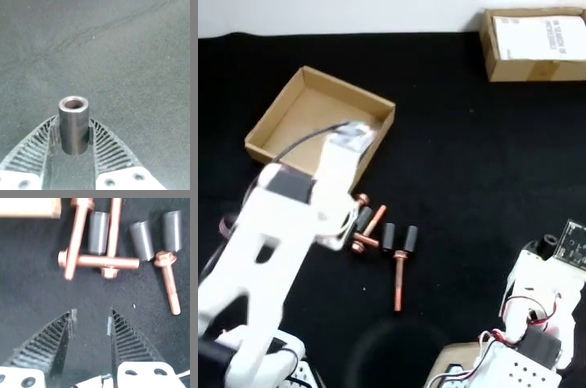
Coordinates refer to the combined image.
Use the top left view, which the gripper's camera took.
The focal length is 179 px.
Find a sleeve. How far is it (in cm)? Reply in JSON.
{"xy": [73, 126], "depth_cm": 11.0}
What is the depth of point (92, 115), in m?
0.188
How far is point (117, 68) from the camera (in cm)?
21.6
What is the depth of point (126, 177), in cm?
7.6
